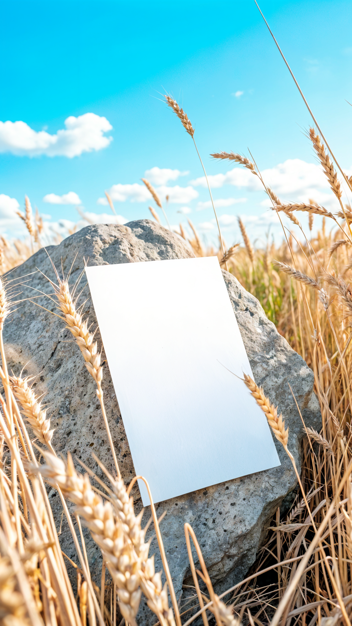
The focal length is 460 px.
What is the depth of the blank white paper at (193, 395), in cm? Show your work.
Opposite edges: (142, 262), (210, 486)
Real size: about 27.2 cm
Size in pixels = sqrt((210 - 142)^2 + (486 - 262)^2) = 234 px
Distance = focal length * real size / size in pixels = 460 * 27.2 / 234 = 53.5 cm
